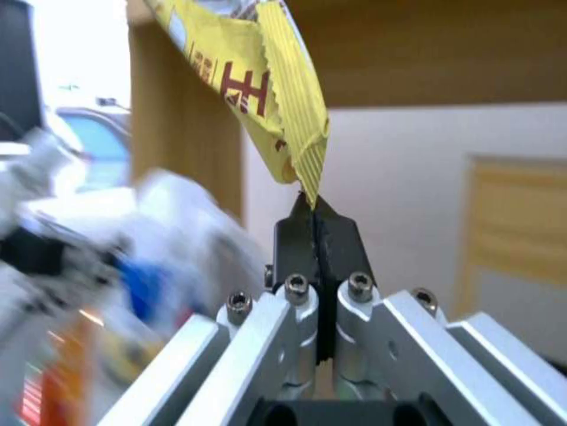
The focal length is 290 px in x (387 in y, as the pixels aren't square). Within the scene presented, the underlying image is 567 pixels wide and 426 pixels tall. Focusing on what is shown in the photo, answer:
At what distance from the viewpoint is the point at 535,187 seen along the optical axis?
288mm
